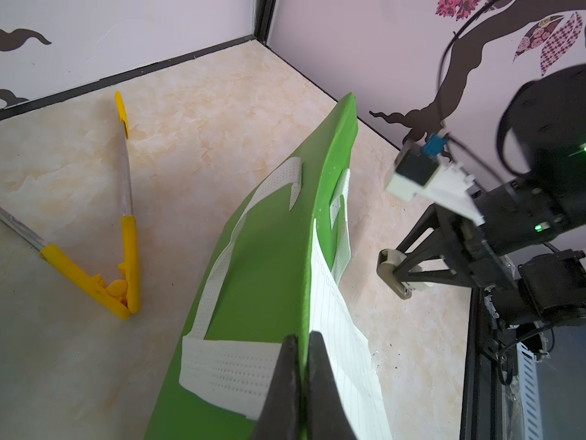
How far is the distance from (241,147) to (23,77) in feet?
1.046

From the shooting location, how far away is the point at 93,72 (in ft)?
1.400

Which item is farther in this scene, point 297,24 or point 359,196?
point 297,24

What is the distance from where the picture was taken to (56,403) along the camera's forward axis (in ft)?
0.732

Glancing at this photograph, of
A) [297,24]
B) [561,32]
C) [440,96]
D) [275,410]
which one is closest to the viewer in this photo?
[275,410]

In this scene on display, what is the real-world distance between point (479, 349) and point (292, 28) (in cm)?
81.4

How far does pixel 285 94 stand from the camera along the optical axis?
1.885 ft

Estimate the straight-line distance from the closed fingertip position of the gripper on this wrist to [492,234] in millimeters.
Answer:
225

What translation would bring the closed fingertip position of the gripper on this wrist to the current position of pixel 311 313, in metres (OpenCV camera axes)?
(0.005, -0.014, -0.003)

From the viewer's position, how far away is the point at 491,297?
0.440 metres

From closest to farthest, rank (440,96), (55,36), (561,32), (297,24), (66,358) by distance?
(66,358)
(55,36)
(561,32)
(440,96)
(297,24)

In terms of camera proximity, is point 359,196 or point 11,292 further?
point 359,196

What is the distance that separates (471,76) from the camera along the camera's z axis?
1.738 feet

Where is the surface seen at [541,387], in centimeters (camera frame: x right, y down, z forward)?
(40.2, 25.2, 39.7)

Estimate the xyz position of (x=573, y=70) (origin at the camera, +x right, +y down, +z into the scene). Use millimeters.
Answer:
(196, -98, 163)

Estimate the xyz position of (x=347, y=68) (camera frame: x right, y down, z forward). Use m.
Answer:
(0.149, -0.393, 0.661)

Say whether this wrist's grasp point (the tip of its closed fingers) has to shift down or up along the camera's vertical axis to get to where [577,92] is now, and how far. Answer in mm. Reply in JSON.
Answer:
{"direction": "up", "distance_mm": 128}

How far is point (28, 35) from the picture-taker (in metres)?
0.337

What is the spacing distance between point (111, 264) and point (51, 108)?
0.253m

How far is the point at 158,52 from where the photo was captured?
19.86 inches

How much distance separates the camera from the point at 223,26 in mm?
608

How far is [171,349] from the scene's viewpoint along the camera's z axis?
267 mm

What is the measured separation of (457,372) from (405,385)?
0.102 metres

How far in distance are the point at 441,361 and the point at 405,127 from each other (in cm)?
53.5

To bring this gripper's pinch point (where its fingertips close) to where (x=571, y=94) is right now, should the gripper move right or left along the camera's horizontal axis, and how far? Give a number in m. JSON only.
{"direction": "right", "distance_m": 0.187}

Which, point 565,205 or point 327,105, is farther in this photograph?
point 327,105

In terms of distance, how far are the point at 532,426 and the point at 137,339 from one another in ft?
1.779
